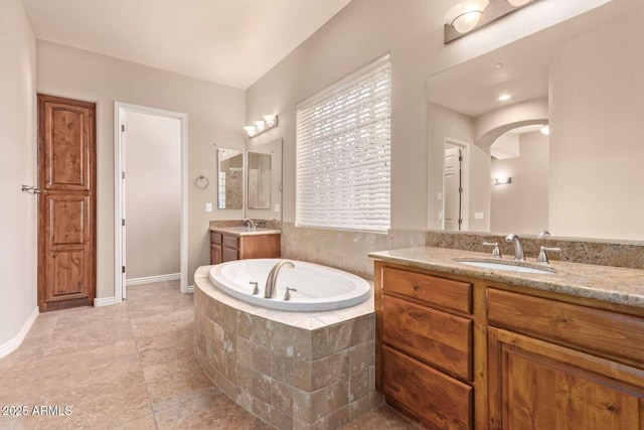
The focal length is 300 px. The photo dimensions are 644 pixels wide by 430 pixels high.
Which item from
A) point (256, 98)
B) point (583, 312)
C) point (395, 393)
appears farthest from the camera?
point (256, 98)

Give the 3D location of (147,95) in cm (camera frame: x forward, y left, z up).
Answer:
(362, 213, 146)

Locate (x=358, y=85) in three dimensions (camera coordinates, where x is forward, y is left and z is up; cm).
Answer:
(250, -31, 109)

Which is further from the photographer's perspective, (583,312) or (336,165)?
(336,165)

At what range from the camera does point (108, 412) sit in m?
1.57

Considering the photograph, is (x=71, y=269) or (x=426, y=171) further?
(x=71, y=269)

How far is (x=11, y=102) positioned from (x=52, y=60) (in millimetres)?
1270

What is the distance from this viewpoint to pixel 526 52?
4.92ft

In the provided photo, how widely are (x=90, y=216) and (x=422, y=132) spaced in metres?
3.60

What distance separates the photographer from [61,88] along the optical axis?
315cm

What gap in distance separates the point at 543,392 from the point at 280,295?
209 centimetres

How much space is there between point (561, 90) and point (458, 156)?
0.56 meters

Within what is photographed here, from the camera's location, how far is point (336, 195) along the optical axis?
2754mm

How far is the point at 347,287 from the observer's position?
2.21m

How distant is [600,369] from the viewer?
2.91 ft

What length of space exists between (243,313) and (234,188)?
9.52 feet

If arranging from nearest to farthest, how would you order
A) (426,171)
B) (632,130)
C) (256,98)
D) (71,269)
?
(632,130)
(426,171)
(71,269)
(256,98)

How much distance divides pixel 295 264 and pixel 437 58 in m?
1.97

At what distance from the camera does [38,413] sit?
1.56 m

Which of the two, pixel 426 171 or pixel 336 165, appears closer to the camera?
pixel 426 171

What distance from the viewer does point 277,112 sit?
358 cm

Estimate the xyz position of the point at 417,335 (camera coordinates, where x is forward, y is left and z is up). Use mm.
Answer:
(1436, -461, -585)

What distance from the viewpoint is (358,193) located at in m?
2.53
